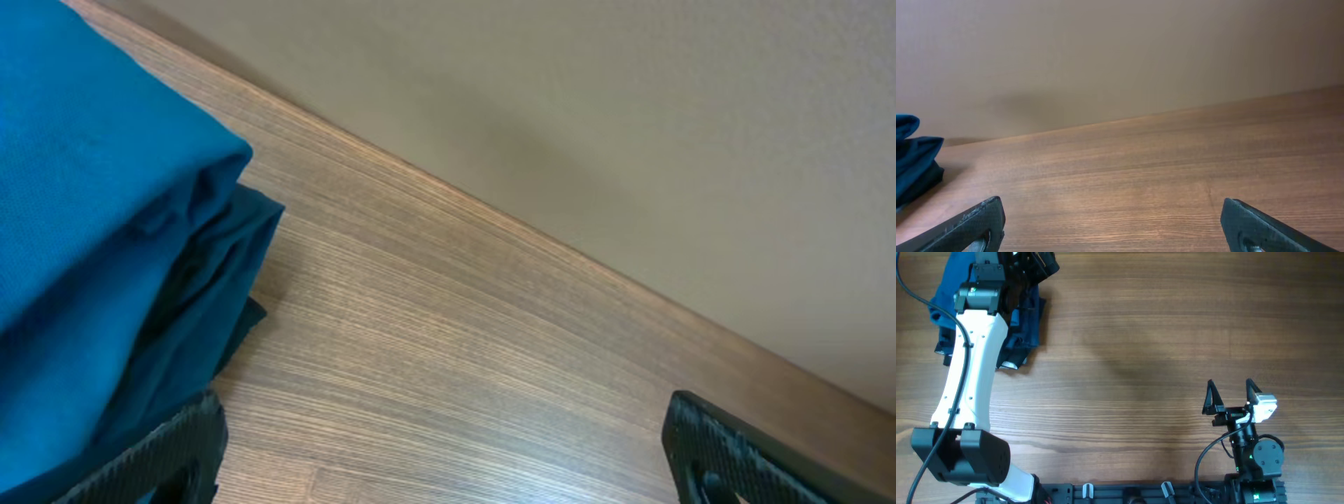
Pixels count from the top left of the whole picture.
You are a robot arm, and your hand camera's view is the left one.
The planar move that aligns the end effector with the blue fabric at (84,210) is 14.0 cm to the left and 1.1 cm up.
